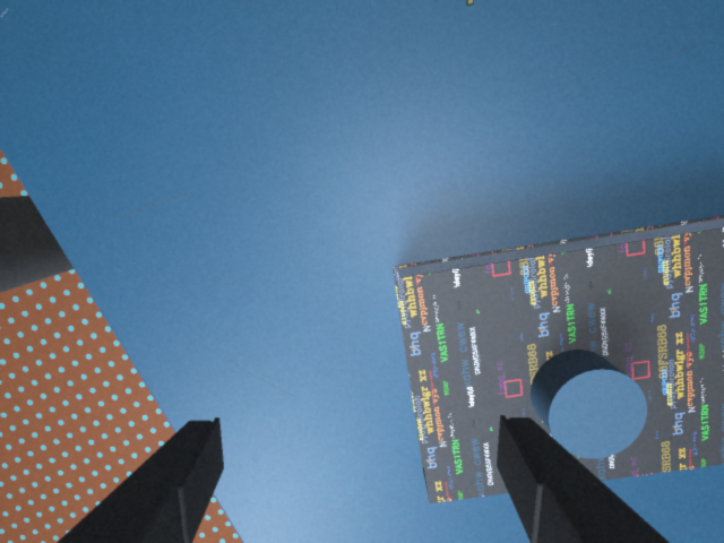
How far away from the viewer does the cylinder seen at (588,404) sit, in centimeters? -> It's about 20.6 centimeters away.
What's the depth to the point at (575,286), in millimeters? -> Roughly 219 millimeters from the viewpoint.
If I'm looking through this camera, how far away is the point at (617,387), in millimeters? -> About 204 millimeters.
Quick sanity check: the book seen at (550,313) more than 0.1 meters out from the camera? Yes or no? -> Yes.
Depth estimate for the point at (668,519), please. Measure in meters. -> Maybe 0.278 meters.
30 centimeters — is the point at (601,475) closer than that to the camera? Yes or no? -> Yes.
